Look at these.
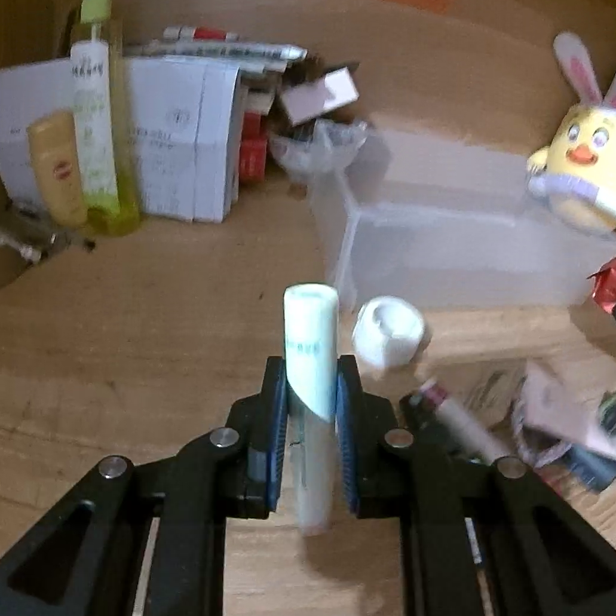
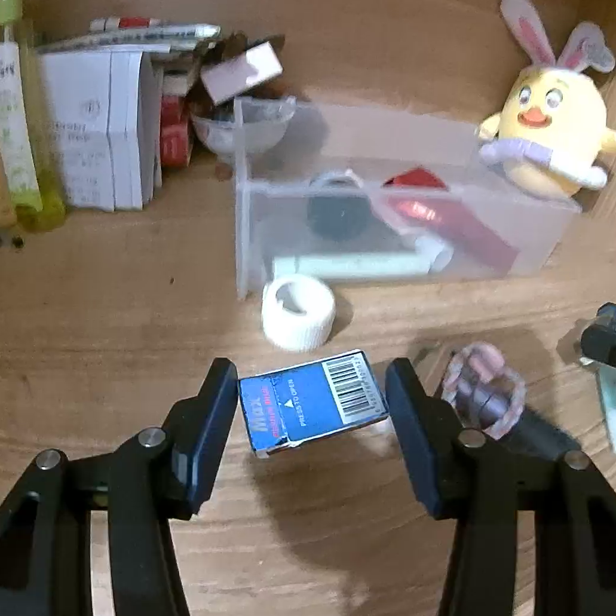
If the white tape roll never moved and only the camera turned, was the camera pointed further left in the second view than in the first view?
no

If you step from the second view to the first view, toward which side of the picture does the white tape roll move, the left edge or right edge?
right edge

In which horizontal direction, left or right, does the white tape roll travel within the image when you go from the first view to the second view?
left

